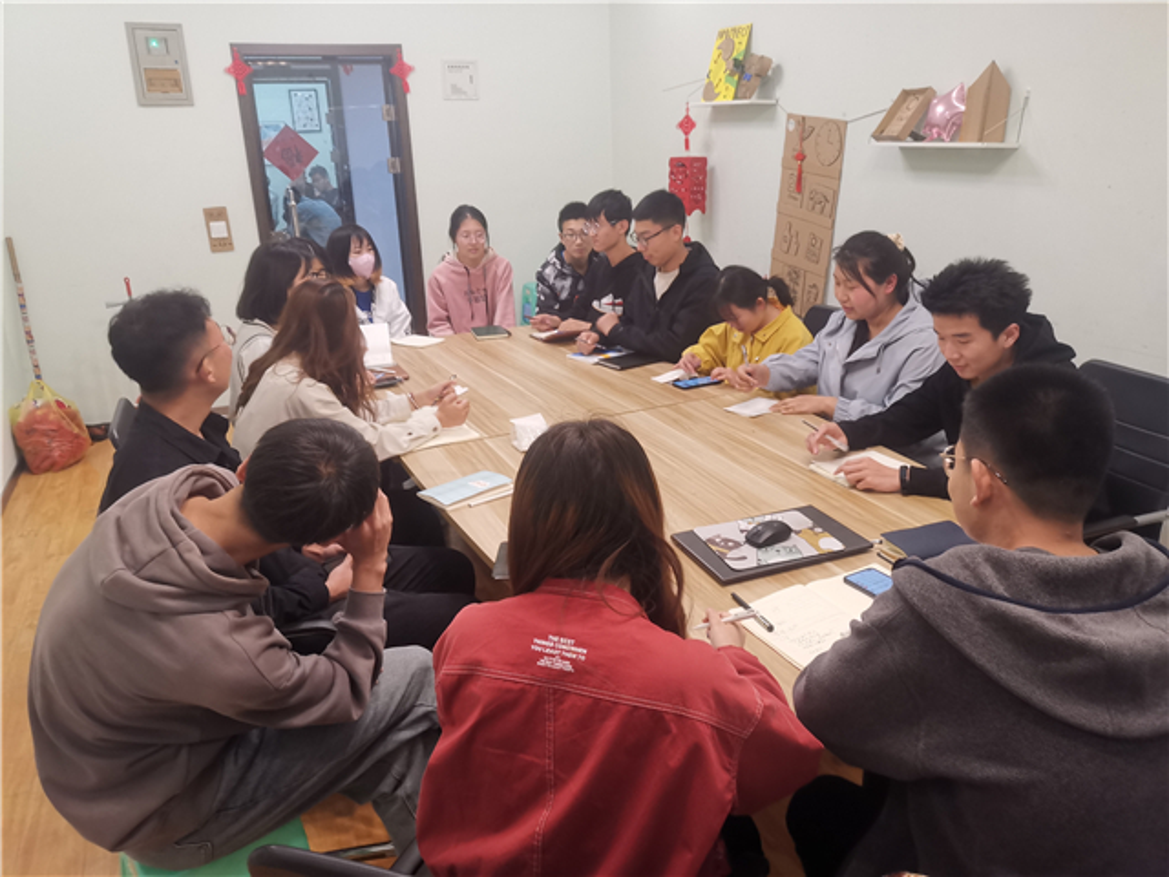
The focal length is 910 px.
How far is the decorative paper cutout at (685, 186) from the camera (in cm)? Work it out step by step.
Edges: (687, 156), (687, 215)
True span ~ 31.7 cm
Span in the image = 215 - 156 = 59 px
Distance = focal length * true span / span in the image = 910 * 31.7 / 59 = 488.9 cm
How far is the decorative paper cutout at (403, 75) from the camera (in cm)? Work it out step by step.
Edges: (399, 53), (408, 93)
True span ~ 25.5 cm
Span in the image = sqrt((408 - 399)**2 + (93 - 53)**2) = 41 px
Distance = focal length * true span / span in the image = 910 * 25.5 / 41 = 566.0 cm
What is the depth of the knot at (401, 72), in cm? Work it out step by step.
Edges: (399, 50), (408, 94)
True span ~ 27.3 cm
Span in the image = sqrt((408 - 399)**2 + (94 - 50)**2) = 45 px
Distance = focal length * true span / span in the image = 910 * 27.3 / 45 = 552.1 cm
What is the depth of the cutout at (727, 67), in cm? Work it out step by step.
Edges: (736, 25), (718, 101)
True span ~ 40.6 cm
Span in the image = sqrt((736 - 718)**2 + (101 - 25)**2) = 78 px
Distance = focal length * true span / span in the image = 910 * 40.6 / 78 = 473.7 cm
